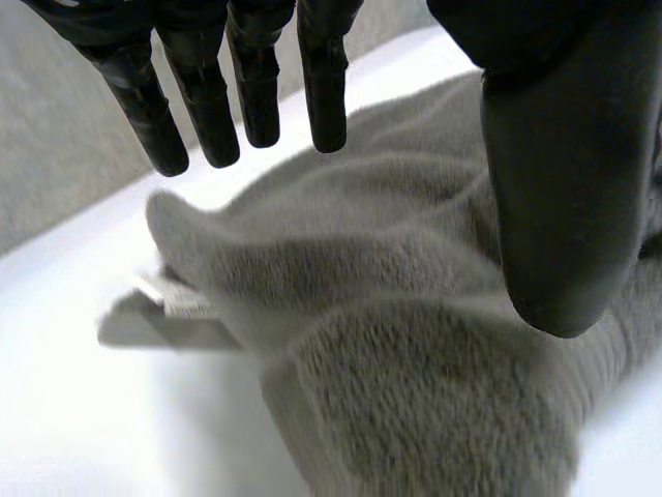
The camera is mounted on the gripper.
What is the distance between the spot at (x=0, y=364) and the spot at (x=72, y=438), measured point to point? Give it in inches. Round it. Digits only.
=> 5
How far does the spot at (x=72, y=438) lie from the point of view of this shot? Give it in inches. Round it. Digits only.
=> 10
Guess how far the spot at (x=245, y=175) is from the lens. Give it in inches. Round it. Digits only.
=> 21
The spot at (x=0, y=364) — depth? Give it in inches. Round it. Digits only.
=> 13
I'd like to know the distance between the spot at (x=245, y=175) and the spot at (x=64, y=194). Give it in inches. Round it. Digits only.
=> 11
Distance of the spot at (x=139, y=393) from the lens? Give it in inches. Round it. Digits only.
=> 11
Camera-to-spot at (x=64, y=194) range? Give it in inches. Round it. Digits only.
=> 22
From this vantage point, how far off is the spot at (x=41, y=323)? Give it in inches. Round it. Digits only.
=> 14
